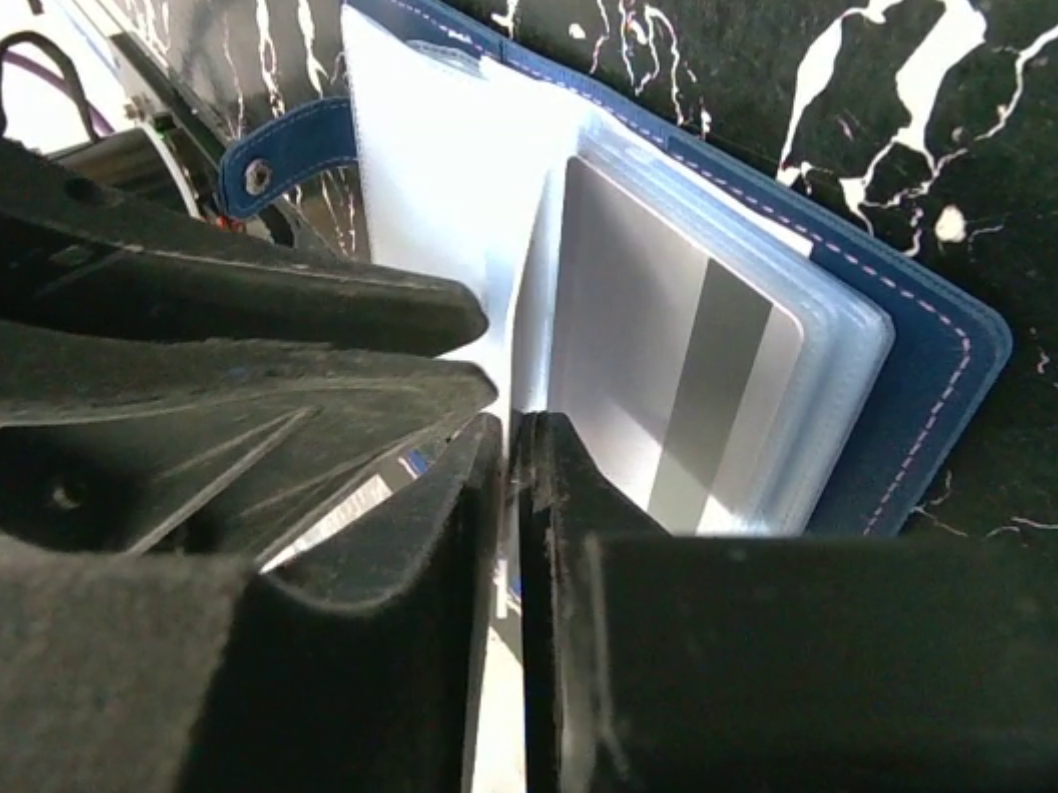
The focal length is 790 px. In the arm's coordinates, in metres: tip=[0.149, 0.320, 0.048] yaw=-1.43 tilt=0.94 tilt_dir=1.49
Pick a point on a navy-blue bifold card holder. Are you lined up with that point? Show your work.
Navy-blue bifold card holder: pixel (756, 367)
Going straight down, the gripper lands at: (606, 373)
Error right in the picture ≈ 0.035 m
Error up in the picture ≈ 0.029 m
Picture right, in the arm's axes = (cos(yaw), sin(yaw)) = (cos(-1.43), sin(-1.43)) = (0.140, -0.990)
Picture up, in the arm's axes = (-sin(yaw), cos(yaw)) = (0.990, 0.140)
Move = error right * picture right + error up * picture up = 0.035 * (0.140, -0.990) + 0.029 * (0.990, 0.140) = (0.034, -0.031) m
New position = tip + move = (0.149, 0.320) + (0.034, -0.031) = (0.183, 0.289) m
Distance to move = sqrt(0.034^2 + (-0.031)^2) = 0.046 m
Lined up (within 0.02 m)? 0.046 >= 0.02, so no
